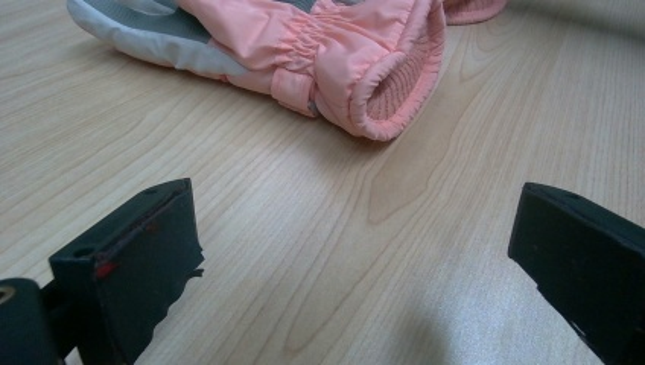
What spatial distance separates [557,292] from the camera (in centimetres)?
7.6

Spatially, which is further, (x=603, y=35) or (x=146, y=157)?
(x=603, y=35)

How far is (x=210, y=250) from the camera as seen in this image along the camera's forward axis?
0.125m

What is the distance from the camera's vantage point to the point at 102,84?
18.7cm

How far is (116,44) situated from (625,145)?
0.291 metres

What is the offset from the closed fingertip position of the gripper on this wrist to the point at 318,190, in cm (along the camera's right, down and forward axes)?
(-1.2, -0.3, 3.3)

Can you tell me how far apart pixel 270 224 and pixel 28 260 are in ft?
0.289

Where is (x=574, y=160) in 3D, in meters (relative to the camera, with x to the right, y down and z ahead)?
(0.128, -0.011, 0.165)

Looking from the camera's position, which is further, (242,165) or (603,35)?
(603,35)

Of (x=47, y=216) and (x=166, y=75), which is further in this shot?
(x=166, y=75)

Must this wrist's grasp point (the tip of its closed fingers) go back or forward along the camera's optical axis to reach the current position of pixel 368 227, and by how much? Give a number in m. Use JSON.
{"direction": "forward", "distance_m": 0.022}

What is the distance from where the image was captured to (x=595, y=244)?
0.216 feet

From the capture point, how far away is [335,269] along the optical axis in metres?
0.122

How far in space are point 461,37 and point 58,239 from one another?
26.9cm

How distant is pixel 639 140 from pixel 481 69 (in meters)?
0.093

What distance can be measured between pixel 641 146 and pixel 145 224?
0.234m

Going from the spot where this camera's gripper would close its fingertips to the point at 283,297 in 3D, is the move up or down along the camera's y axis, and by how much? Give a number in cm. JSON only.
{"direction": "down", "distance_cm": 3.3}

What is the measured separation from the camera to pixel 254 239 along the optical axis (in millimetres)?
128

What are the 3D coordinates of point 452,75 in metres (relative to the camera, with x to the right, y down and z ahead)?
(0.084, -0.068, 0.209)

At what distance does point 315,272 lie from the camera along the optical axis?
0.396 ft

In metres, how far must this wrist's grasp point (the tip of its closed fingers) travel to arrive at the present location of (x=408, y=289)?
0.039

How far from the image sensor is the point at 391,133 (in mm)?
158

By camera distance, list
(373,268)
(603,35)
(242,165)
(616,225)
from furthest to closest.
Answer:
(603,35), (242,165), (373,268), (616,225)

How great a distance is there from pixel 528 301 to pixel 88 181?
0.183 m

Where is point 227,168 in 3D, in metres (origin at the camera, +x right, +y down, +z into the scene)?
(-0.043, -0.006, 0.151)

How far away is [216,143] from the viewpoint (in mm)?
161

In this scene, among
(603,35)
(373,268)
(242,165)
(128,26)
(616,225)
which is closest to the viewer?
(616,225)
